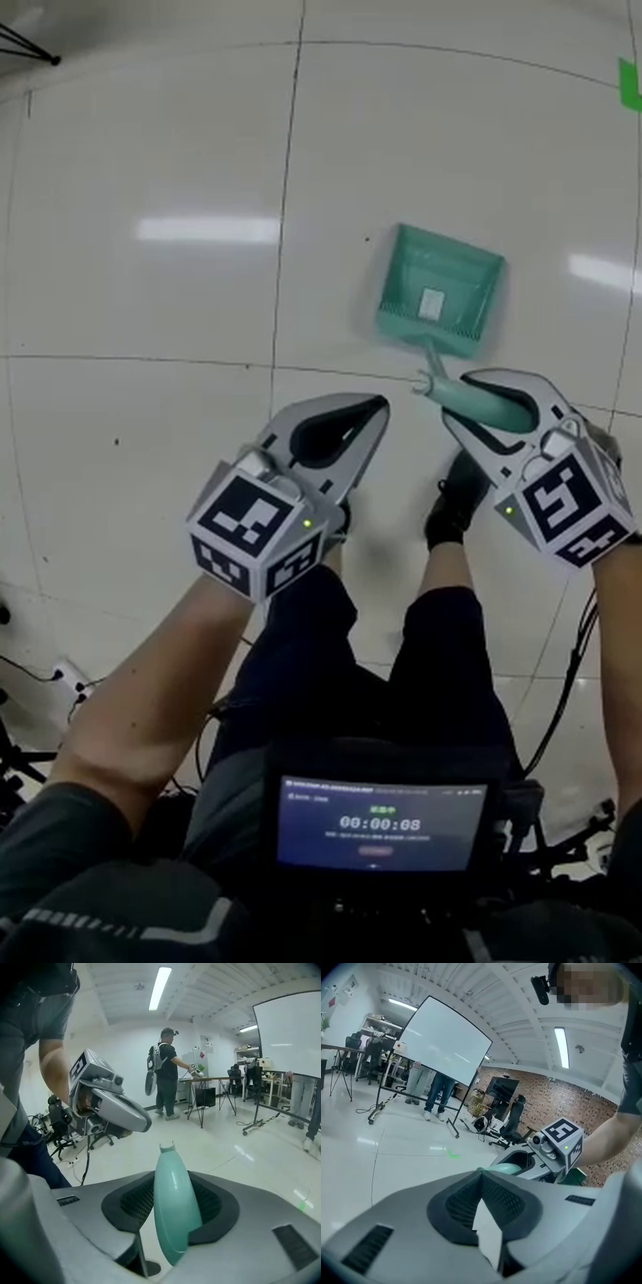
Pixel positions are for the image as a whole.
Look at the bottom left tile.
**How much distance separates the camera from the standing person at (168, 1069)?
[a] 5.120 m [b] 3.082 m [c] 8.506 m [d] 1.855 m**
[d]

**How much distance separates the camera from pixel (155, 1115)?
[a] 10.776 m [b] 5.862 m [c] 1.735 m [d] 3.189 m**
[d]

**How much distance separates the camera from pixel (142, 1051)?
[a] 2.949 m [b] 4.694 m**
[a]

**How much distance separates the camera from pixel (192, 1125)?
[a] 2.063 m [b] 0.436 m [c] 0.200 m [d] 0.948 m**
[a]

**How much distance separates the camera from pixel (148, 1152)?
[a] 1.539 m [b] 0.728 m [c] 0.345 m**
[a]

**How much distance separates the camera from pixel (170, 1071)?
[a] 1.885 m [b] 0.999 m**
[a]

